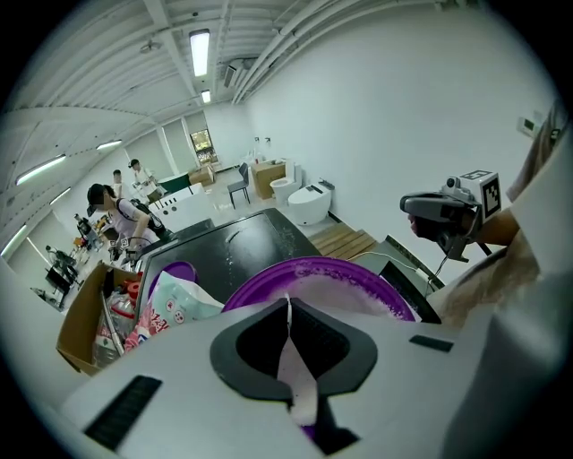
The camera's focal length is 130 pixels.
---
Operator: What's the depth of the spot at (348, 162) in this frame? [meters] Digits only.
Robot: 1.49
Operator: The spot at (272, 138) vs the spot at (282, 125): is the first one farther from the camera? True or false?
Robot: True
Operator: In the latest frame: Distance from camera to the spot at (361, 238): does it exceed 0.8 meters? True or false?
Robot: True
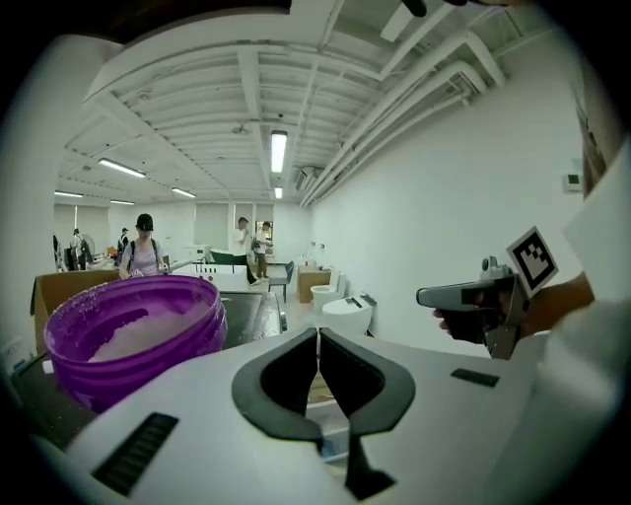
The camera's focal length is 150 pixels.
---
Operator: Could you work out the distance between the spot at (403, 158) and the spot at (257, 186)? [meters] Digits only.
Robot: 4.15
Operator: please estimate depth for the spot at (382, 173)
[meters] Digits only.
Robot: 1.75
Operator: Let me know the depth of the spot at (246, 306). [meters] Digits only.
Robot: 0.42
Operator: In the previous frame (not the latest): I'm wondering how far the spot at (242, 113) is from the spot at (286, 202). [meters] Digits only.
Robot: 3.95
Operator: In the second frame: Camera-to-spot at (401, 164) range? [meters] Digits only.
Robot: 1.40
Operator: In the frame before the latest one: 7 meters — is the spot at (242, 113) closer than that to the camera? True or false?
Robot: True
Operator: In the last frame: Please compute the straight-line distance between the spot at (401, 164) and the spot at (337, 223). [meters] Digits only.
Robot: 1.91
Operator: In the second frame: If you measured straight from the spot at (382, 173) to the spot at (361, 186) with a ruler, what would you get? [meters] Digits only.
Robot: 0.54
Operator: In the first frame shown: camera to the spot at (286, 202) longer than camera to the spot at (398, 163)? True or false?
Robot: True
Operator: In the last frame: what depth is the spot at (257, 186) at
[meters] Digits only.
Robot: 4.24
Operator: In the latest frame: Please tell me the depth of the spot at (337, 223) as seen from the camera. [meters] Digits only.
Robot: 3.21
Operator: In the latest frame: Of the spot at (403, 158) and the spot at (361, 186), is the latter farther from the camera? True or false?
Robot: True
